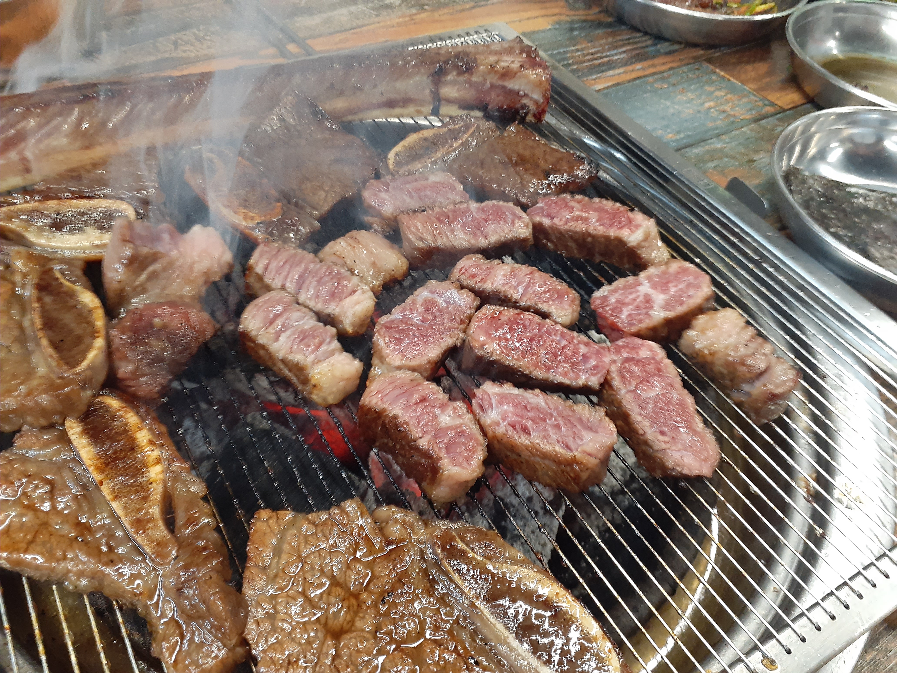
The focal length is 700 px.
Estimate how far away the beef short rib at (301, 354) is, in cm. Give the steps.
Edge pixels: (246, 306), (355, 390)
Actual span ≈ 4.9 cm
Span in pixels = √((355 − 246)² + (390 − 306)²) = 138 px
Depth = focal length × actual span ÷ span in pixels = 700 × 4.9 ÷ 138 = 24.9 cm
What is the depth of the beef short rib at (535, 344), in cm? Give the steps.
Edge pixels: (465, 333), (608, 370)
Actual span ≈ 5.5 cm
Span in pixels = √((608 − 465)² + (370 − 333)²) = 148 px
Depth = focal length × actual span ÷ span in pixels = 700 × 5.5 ÷ 148 = 26.0 cm
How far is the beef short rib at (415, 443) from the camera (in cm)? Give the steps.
Edge pixels: (368, 379), (477, 478)
Actual span ≈ 4.5 cm
Span in pixels = √((477 − 368)² + (478 − 379)²) = 147 px
Depth = focal length × actual span ÷ span in pixels = 700 × 4.5 ÷ 147 = 21.4 cm
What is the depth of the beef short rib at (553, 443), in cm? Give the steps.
Edge pixels: (472, 399), (617, 441)
Actual span ≈ 5.0 cm
Span in pixels = √((617 − 472)² + (441 − 399)²) = 151 px
Depth = focal length × actual span ÷ span in pixels = 700 × 5.0 ÷ 151 = 23.2 cm
